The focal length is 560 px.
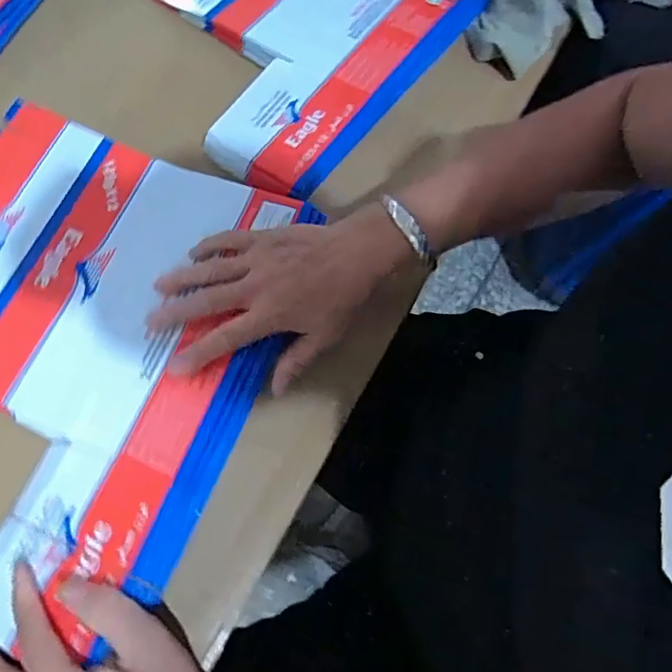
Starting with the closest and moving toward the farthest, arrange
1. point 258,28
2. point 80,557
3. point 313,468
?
point 80,557
point 313,468
point 258,28

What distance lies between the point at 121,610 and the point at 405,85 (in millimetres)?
474

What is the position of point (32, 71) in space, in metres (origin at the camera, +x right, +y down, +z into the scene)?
(-0.303, -0.263, 0.482)

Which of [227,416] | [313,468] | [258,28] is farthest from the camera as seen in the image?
[258,28]

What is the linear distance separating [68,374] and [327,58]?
1.214 ft

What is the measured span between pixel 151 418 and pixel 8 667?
0.153 m

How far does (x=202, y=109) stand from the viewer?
0.536m

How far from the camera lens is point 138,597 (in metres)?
0.341

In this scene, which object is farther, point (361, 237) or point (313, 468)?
point (313, 468)

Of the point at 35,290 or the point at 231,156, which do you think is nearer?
the point at 35,290

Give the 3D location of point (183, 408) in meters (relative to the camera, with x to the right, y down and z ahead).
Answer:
(-0.107, 0.047, 0.386)

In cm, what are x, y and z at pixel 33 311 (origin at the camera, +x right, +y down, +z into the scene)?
(-23.7, -1.9, 40.7)

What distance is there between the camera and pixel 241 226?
44.6cm

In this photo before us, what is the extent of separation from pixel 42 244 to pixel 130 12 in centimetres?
28.3

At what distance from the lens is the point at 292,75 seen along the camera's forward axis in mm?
490

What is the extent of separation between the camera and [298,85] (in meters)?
0.487

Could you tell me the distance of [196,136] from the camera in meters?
0.544

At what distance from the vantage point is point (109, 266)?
43.0cm

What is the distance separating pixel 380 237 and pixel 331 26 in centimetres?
27.4

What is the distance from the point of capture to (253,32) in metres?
0.500

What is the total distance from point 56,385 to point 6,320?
0.220ft

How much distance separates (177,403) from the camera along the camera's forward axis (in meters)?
0.386
